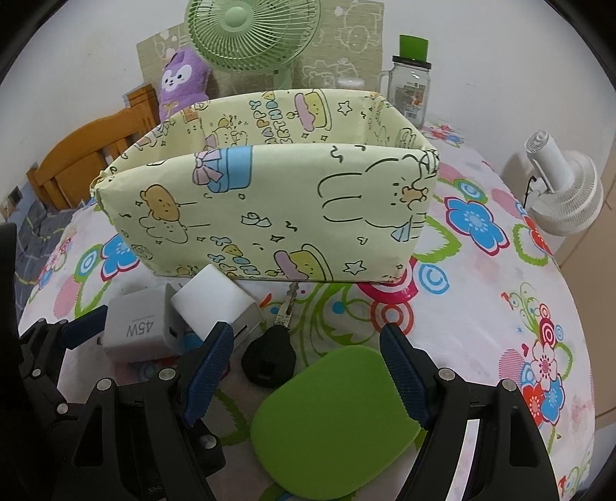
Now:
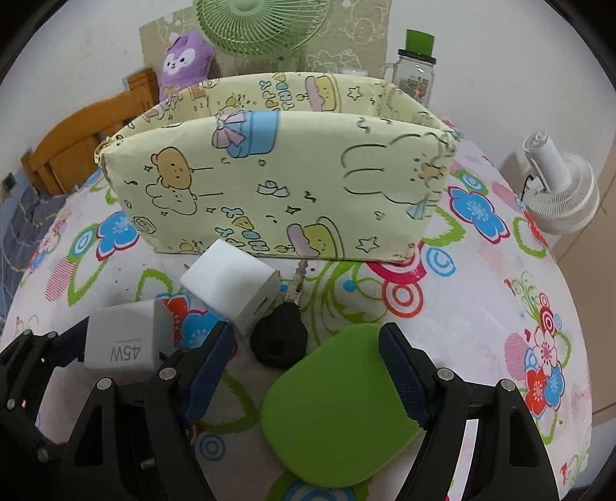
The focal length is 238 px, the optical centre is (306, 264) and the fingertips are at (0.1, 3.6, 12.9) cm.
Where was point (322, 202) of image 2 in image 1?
[304, 231]
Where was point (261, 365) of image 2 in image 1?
[252, 384]
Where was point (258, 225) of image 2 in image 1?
[246, 252]
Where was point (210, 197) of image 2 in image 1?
[198, 228]
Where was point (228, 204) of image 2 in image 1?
[216, 234]
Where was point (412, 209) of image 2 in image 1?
[397, 232]
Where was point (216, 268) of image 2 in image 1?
[202, 294]
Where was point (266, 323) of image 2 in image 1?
[257, 345]
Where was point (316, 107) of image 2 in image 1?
[306, 125]
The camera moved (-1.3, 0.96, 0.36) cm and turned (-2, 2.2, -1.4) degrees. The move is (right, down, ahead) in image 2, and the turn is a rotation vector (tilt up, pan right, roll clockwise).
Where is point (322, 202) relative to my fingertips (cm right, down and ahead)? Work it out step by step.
Match in image 1: (304, 231)
Lens distortion: small
Without the rotation = (304, 231) rotated by (2, -2.2, 1.4) degrees = (296, 222)
Disparity in x = 296 − 322 = -26 px
Pixels from centre = 296 − 306 = -10 px
Depth = (focal length × move right − pixels from centre × move ahead) ÷ disparity = (238 × (-1.3) − (-10) × 0.36) ÷ (-26) = (-309.4 − (-3.6)) ÷ (-26) = -305.8 ÷ (-26) = 11.8 cm
Right of the camera = (x − centre x) × depth ÷ focal length = (322 − 306) × 11.8 ÷ 238 = 0.8 cm
Down from the camera = (y − centre y) × depth ÷ focal length = (202 − 264) × 11.8 ÷ 238 = -3.1 cm
Offset = (right, down, depth) − fingertips = (0.8, -3.1, 11.8) − (0.1, 3.6, 12.9) = (0.7, -6.7, -1.1) cm
Between the fingers? no
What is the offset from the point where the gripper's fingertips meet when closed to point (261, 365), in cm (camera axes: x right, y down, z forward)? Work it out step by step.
Match in image 1: (252, 384)
Lens distortion: too large to triangulate
Depth ≈ 11.9 cm
Right of the camera ≈ -2.4 cm
Down from the camera ≈ 5.5 cm
Offset = (right, down, depth) − fingertips = (-2.4, 5.5, 11.9) − (0.1, 3.6, 12.9) = (-2.5, 1.9, -1.0) cm
Between the fingers? maybe
